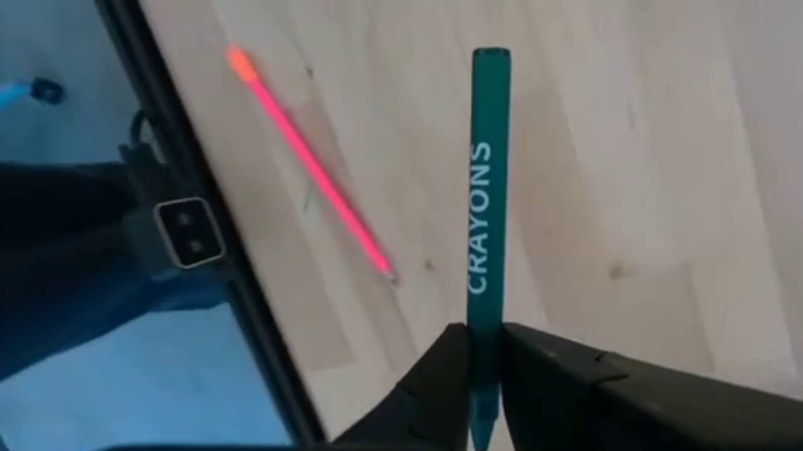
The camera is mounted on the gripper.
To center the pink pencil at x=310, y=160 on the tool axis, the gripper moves 0.103 m to the left and 0.007 m up.
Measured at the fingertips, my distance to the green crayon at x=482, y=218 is 0.030 m.
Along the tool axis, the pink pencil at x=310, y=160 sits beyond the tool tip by 0.220 m.
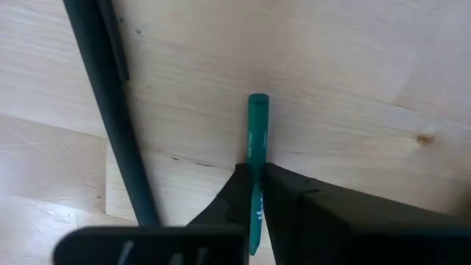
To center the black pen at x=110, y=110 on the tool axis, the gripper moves 0.058 m to the left and 0.031 m up.
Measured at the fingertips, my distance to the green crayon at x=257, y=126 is 0.027 m.
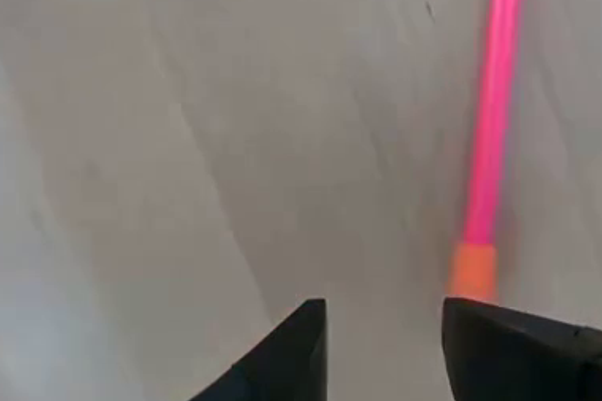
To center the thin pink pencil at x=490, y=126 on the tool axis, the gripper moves 0.027 m to the right and 0.035 m up.
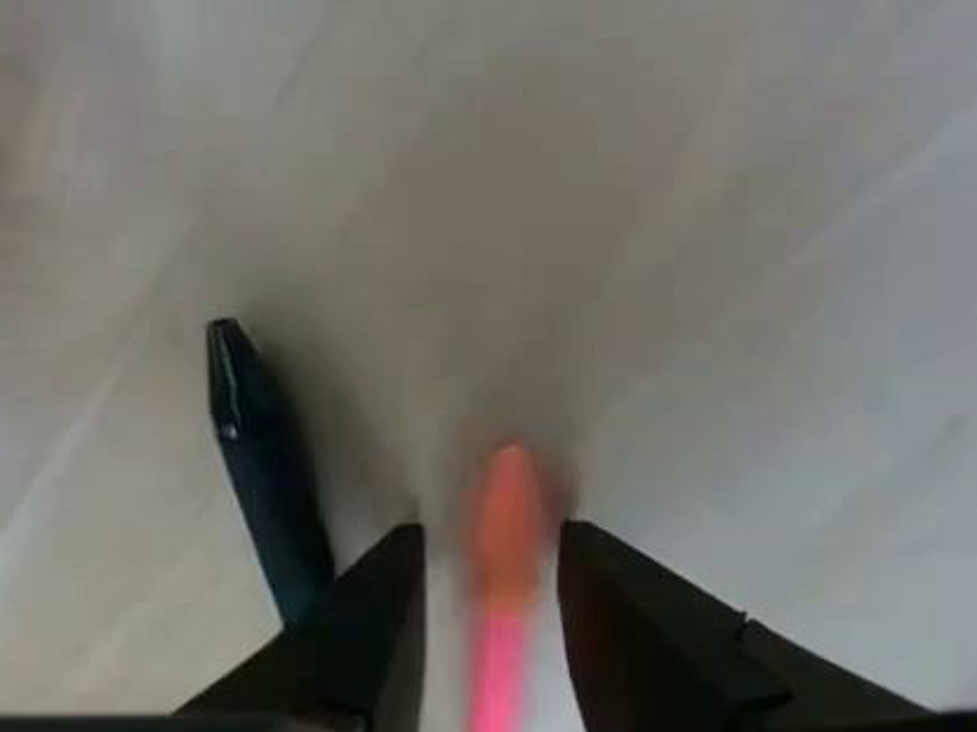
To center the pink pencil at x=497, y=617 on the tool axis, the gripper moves 0.003 m to the right and 0.015 m down.
